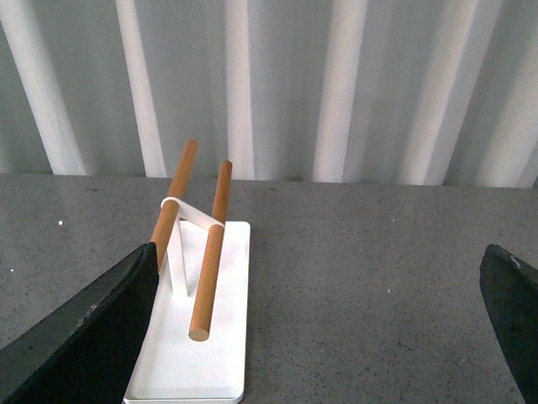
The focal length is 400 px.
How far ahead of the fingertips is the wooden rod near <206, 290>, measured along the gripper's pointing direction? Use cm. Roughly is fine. 14 centimeters
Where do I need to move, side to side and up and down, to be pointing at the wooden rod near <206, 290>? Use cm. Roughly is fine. 6 centimeters to the left; 15 centimeters down
